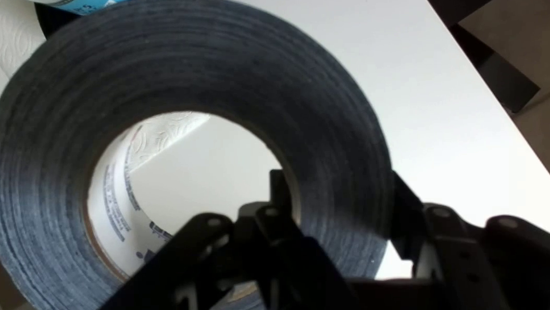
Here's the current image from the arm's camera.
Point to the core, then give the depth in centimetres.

(113, 214), 16.2 cm

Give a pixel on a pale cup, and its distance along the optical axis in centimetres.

Not in this picture.

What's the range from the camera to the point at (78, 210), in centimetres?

13.7

